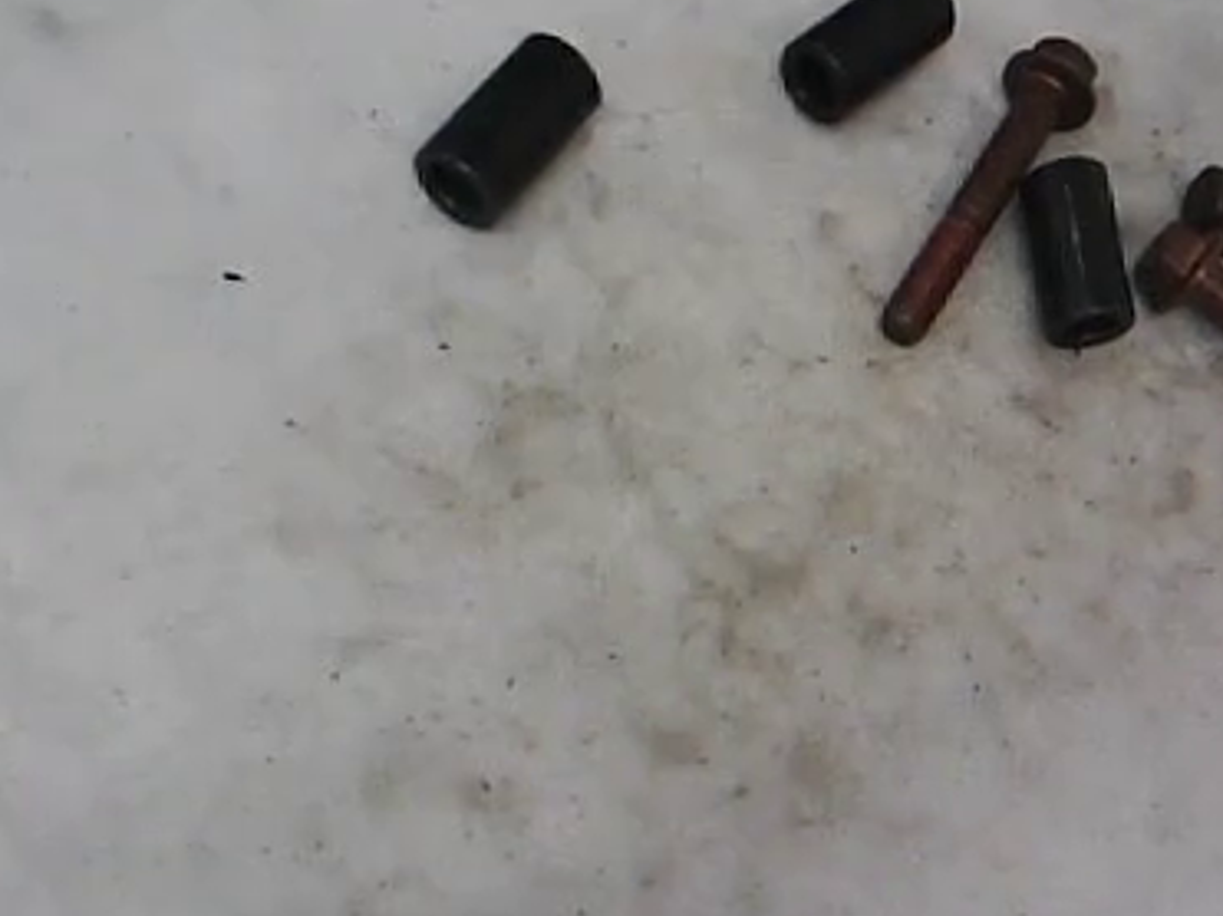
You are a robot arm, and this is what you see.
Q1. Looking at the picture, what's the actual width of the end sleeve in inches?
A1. Roughly 0.7 inches.

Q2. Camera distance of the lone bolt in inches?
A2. Roughly 12.7 inches.

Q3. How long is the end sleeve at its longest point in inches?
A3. Roughly 1.5 inches.

